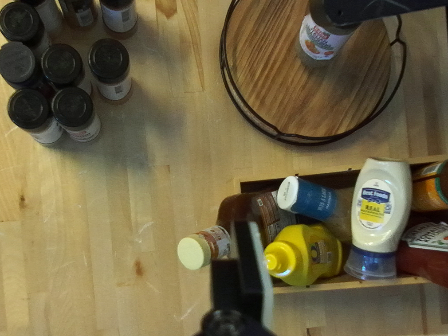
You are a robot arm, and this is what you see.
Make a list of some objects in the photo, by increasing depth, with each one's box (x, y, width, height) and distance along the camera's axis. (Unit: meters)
1. glass bottle with label: [177, 191, 120, 79], 0.459 m
2. spice jar with black lid: [8, 89, 55, 56], 0.497 m
3. spice jar with black lid: [51, 87, 50, 55], 0.502 m
4. spice jar with black lid: [41, 43, 51, 51], 0.502 m
5. spice jar with black lid: [88, 38, 43, 65], 0.506 m
6. yellow mustard bottle: [264, 224, 80, 62], 0.519 m
7. blue bottle with white cap: [276, 176, 78, 66], 0.552 m

